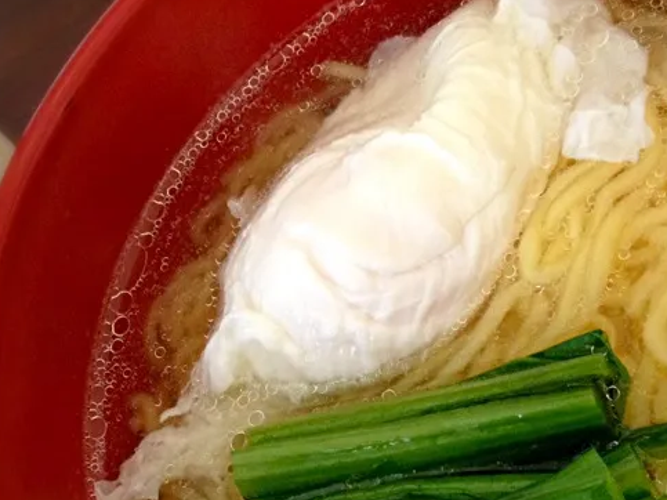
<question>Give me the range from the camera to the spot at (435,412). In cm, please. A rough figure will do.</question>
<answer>~23 cm</answer>
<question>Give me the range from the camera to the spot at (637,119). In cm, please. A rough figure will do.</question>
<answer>~25 cm</answer>
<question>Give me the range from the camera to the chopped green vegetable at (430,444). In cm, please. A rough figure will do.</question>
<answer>~23 cm</answer>
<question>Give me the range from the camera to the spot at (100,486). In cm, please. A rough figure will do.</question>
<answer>~25 cm</answer>
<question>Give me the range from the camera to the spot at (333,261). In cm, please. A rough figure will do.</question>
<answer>~23 cm</answer>
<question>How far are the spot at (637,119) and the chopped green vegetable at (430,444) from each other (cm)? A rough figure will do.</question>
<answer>~6 cm</answer>
